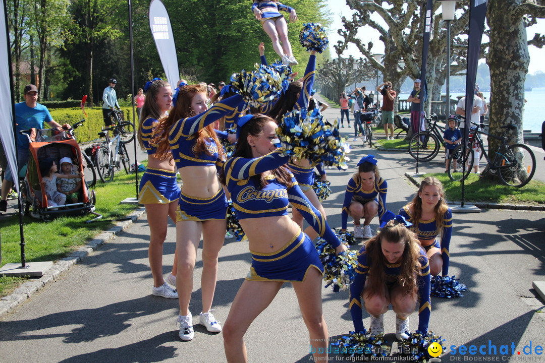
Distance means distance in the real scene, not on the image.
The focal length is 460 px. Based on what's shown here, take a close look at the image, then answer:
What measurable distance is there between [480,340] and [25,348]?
12.1ft

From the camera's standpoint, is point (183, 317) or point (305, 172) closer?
point (183, 317)

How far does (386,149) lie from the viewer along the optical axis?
16109 mm

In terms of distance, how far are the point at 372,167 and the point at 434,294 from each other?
2.01 meters

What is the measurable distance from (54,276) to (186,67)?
3064 cm

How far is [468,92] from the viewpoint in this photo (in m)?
7.59

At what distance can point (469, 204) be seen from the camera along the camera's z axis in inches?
320

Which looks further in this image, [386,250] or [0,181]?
[0,181]

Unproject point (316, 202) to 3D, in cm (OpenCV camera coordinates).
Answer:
(44, 21, 464)

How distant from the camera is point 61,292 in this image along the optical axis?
16.0 ft

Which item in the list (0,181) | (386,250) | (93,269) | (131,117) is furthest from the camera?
(131,117)

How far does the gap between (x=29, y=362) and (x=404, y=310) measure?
293 cm

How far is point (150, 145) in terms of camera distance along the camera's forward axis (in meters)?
4.42

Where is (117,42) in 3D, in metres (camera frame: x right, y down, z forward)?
(-14.30, -12.90, 42.66)

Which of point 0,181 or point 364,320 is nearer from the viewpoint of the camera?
point 364,320

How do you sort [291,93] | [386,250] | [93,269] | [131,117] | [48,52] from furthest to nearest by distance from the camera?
[48,52] → [131,117] → [93,269] → [291,93] → [386,250]

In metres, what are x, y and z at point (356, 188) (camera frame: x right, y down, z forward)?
(1.16, 0.09, 6.39)

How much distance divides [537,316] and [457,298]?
27.3 inches

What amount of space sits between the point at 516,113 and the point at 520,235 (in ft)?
12.1

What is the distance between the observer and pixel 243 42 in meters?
30.9

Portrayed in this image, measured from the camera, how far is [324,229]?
9.50ft

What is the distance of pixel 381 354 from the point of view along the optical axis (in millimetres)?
3525

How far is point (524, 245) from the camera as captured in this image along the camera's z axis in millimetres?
6184
